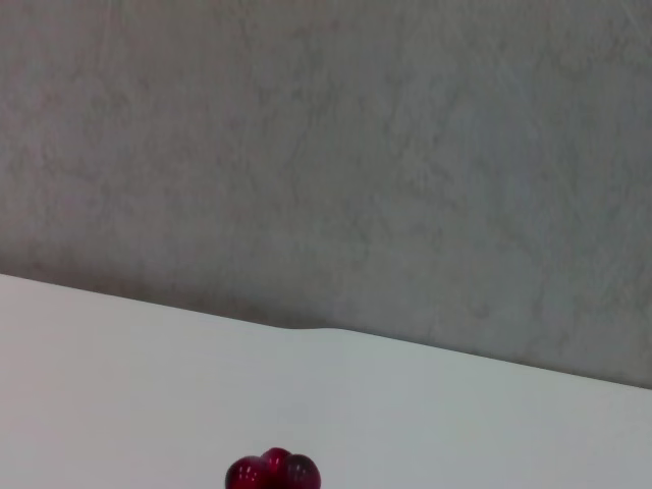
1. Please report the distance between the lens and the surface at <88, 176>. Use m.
about 0.574 m
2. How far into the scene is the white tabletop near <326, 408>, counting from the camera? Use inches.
about 17.4 in
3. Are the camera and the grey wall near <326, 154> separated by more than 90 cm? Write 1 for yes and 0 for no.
0
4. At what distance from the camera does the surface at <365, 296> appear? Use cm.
about 55.5 cm
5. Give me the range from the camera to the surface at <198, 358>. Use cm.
about 49.1 cm
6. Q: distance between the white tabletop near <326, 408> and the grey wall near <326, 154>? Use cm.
about 20.9 cm
